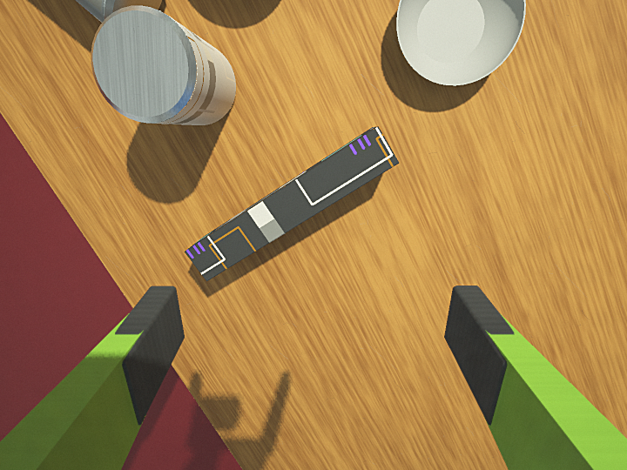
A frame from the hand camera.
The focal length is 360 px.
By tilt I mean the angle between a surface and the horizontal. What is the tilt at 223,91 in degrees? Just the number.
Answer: 90
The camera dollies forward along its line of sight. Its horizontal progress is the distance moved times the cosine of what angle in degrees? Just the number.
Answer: 74
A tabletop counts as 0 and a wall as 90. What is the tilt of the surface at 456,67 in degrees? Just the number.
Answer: 39
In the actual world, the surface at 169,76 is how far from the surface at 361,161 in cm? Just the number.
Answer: 15.8
